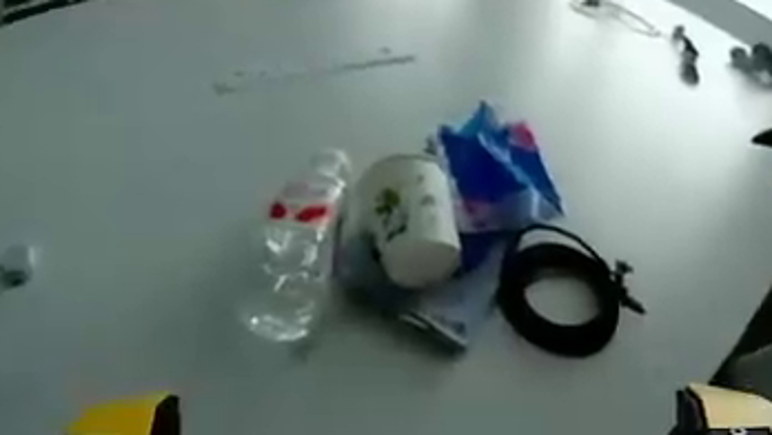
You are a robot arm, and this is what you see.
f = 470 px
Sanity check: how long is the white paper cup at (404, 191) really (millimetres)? approx. 98 mm
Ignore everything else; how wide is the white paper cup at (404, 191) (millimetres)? approx. 59 mm
